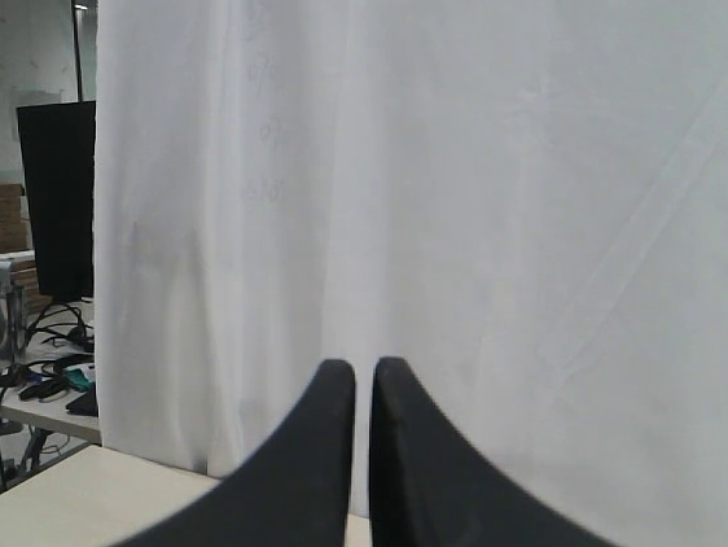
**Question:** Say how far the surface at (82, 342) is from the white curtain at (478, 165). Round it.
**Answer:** 118 centimeters

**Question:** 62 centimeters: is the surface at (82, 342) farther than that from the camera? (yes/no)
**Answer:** Yes

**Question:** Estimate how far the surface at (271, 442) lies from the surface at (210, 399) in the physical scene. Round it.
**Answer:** 82 centimeters

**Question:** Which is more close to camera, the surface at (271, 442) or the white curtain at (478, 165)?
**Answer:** The surface at (271, 442)

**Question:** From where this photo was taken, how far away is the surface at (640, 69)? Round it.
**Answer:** 58 centimeters

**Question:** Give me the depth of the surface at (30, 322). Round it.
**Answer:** 153 centimeters

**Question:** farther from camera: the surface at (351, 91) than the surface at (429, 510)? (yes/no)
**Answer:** Yes

